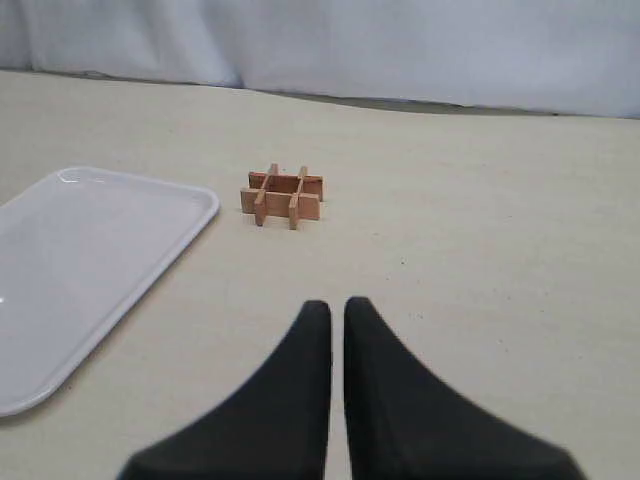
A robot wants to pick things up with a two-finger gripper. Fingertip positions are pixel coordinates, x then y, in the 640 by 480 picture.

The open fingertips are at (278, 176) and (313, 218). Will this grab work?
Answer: Yes

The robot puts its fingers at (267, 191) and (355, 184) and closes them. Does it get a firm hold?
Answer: No

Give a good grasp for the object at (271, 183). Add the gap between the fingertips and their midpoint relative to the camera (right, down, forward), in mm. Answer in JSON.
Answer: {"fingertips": [[236, 202], [329, 197]], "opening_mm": 90, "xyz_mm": [-35, -19, 479]}

